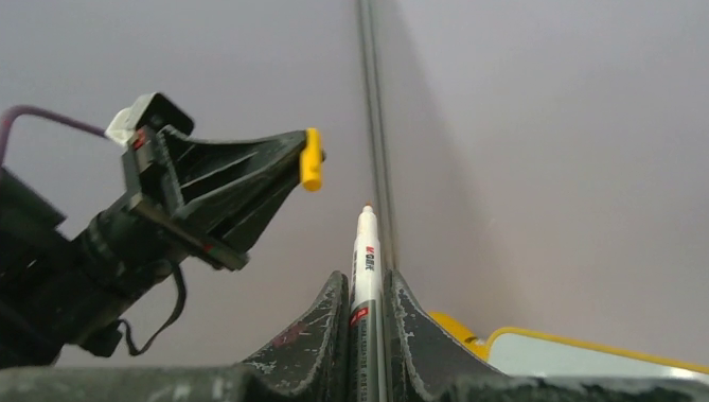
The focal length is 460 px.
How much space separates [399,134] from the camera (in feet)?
3.266

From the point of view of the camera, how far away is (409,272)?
105.0cm

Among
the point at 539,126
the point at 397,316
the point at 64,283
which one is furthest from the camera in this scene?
the point at 539,126

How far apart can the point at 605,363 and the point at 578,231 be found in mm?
386

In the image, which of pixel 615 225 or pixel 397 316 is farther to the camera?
pixel 615 225

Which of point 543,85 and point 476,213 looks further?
point 476,213

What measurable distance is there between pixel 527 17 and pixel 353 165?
0.438 m

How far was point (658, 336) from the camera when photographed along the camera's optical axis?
677mm

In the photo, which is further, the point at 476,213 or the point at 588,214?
the point at 476,213

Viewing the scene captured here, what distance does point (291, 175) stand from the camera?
0.280 m

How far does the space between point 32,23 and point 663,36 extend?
84.9cm

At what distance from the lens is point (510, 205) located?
82.8 centimetres

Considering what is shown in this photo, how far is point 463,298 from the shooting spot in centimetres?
94.9

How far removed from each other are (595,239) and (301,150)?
2.058ft

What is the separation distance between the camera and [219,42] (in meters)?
0.798

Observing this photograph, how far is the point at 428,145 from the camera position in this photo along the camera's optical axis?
0.940 m

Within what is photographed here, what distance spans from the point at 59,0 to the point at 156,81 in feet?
0.498

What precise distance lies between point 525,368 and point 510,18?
583 mm

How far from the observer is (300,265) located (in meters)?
0.900

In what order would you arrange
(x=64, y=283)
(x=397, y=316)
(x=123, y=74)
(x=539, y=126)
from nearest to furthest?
(x=397, y=316)
(x=64, y=283)
(x=123, y=74)
(x=539, y=126)

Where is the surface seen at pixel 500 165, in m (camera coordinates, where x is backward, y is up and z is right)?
(-0.828, 0.064, 0.269)

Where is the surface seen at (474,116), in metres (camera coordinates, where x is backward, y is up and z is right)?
(-0.849, 0.158, 0.225)

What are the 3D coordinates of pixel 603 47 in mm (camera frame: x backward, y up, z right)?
(-665, 230, 372)
